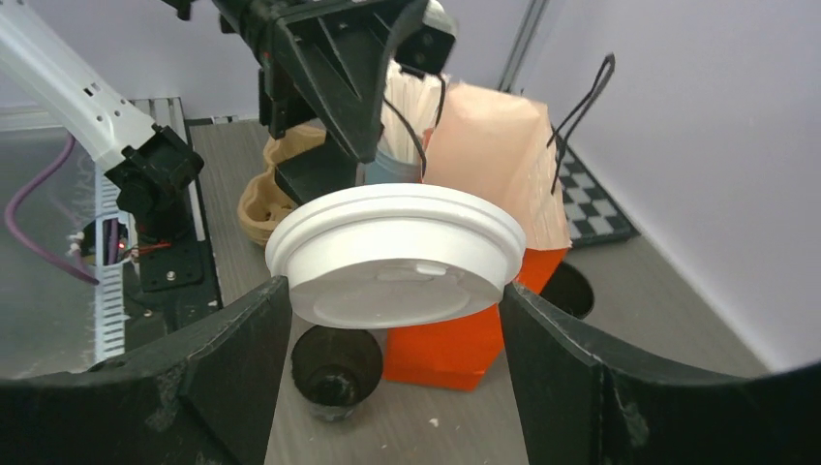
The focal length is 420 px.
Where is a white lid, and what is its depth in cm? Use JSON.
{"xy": [394, 254], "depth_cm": 11.9}
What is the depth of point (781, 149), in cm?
57.1
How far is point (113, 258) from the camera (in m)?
0.527
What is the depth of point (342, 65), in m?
0.220
